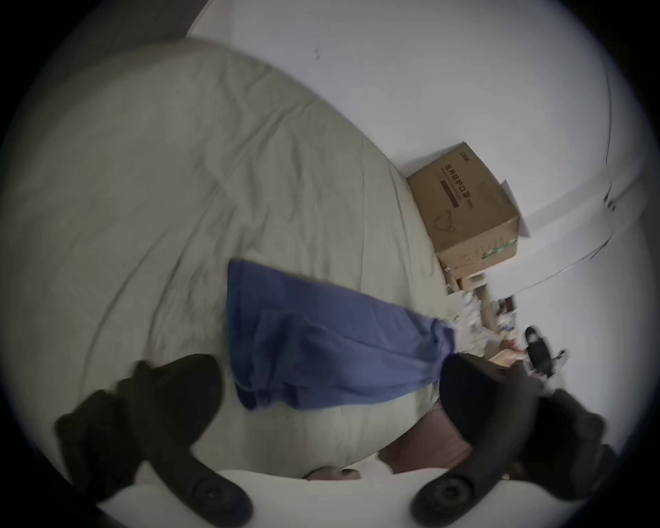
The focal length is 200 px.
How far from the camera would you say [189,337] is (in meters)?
0.120

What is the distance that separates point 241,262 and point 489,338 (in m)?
1.860

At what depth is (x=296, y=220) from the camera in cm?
25.7

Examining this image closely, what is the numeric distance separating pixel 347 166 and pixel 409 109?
71.6 centimetres

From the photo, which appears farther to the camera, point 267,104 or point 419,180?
point 419,180

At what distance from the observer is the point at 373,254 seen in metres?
0.377

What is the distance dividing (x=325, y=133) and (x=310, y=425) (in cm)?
62.8

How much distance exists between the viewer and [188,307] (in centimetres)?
12.8

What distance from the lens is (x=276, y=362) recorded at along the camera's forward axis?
0.159 m

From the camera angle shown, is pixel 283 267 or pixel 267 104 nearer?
pixel 283 267

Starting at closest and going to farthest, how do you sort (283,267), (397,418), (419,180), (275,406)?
(275,406) < (283,267) < (397,418) < (419,180)

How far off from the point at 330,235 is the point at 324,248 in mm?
32

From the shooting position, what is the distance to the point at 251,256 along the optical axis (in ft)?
0.622

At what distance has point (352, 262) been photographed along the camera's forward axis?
0.314 meters

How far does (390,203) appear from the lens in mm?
611

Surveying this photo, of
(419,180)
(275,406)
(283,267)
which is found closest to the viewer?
(275,406)

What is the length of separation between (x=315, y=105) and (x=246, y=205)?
23.82 inches

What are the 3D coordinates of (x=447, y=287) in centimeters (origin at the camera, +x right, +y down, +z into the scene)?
(58.0, 11.1, 85.6)

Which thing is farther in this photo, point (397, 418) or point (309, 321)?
point (397, 418)

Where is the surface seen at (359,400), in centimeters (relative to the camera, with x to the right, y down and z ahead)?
(3.6, 16.9, 20.5)

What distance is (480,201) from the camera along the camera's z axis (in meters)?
0.775

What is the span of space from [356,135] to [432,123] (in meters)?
0.513

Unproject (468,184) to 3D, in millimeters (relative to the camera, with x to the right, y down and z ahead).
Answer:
(759, -444, 840)
